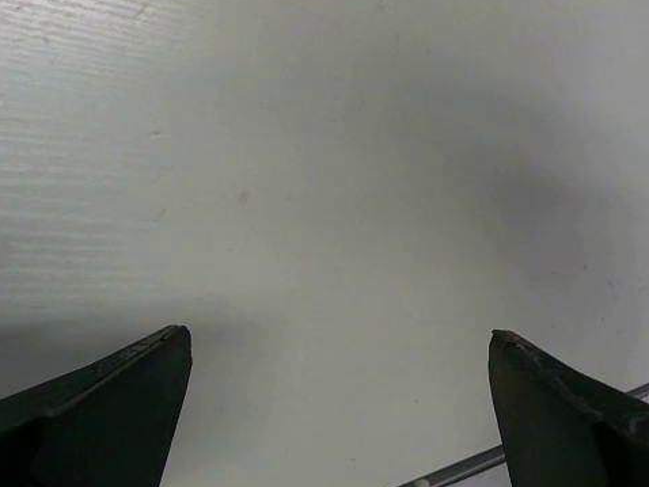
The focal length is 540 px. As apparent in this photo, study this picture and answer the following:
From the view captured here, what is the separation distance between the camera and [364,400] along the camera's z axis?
0.334 m

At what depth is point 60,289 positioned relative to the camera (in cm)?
21.5

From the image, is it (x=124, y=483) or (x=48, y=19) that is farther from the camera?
(x=48, y=19)

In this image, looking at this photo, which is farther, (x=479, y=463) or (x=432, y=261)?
(x=479, y=463)

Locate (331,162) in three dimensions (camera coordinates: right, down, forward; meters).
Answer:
(0.004, -0.042, 0.281)

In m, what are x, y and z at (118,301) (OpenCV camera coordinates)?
(-0.087, 0.025, 0.230)

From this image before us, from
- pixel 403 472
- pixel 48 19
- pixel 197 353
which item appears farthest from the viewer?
pixel 403 472

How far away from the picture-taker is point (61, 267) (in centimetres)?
21.4

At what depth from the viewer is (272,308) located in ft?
0.910

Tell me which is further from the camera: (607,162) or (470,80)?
(607,162)

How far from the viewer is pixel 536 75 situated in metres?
0.370

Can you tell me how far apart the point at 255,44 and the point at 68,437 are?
196mm

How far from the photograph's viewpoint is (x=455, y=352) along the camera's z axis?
38.1cm

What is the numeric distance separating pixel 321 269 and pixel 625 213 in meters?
0.361

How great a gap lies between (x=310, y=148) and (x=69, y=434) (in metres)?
0.202

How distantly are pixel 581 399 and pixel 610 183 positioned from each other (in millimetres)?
444

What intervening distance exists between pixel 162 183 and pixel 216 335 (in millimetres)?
78

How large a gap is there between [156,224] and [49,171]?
0.045m

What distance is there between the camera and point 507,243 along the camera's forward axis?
39.0 centimetres

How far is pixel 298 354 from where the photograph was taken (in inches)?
11.56

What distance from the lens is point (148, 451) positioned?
0.120 metres

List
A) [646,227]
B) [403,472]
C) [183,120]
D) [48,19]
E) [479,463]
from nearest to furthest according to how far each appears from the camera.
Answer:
1. [48,19]
2. [183,120]
3. [403,472]
4. [479,463]
5. [646,227]

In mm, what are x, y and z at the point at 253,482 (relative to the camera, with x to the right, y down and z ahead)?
(-40, 135, 294)
